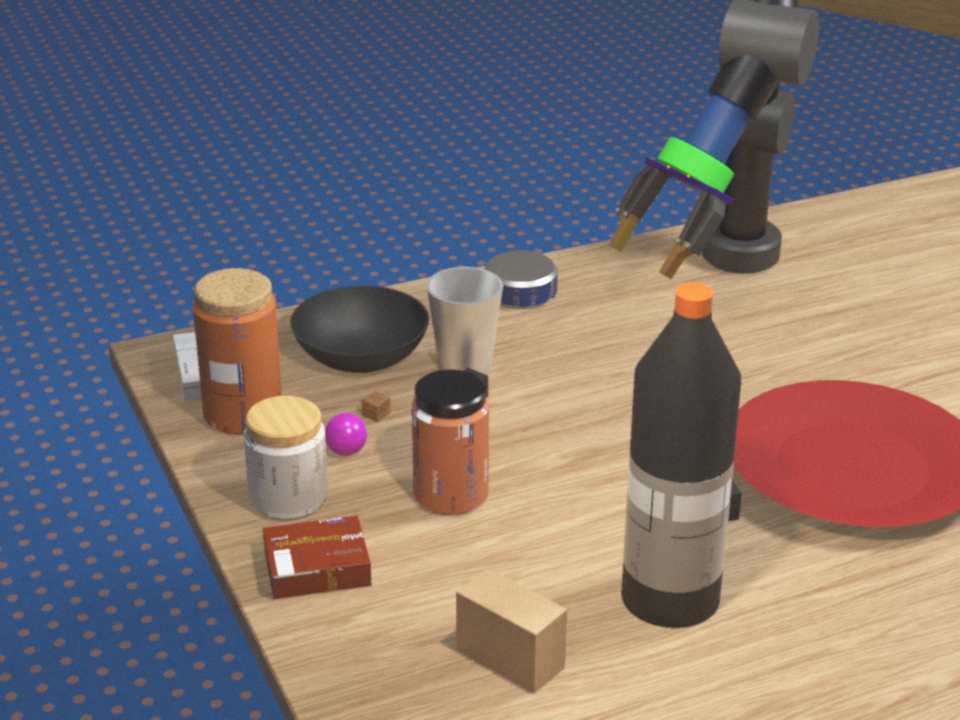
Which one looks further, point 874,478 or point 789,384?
point 789,384

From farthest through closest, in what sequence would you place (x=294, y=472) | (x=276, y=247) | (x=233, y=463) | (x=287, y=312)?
(x=276, y=247) → (x=287, y=312) → (x=233, y=463) → (x=294, y=472)

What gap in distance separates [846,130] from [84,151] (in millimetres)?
1787

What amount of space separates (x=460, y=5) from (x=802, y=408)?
322.1 centimetres

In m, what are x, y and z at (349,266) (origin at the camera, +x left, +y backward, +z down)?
(0.265, -3.494, -0.190)

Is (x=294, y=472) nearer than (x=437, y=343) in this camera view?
Yes

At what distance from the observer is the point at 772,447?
5.649 ft

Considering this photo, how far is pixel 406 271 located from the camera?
3.48 metres

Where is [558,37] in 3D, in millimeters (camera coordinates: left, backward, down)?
(-210, -4590, -861)

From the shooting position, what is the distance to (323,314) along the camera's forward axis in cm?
190.6

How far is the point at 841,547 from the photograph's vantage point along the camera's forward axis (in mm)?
1594

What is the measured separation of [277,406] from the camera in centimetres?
161.5

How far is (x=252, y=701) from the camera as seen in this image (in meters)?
2.40

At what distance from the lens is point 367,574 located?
5.034ft

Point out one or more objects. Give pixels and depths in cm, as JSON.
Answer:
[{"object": "can", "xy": [525, 278], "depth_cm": 195.9}, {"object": "box", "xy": [511, 630], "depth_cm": 140.8}]

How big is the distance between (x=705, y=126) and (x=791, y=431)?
1.079 ft

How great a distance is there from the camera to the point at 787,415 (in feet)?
5.79

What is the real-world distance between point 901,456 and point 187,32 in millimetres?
3287
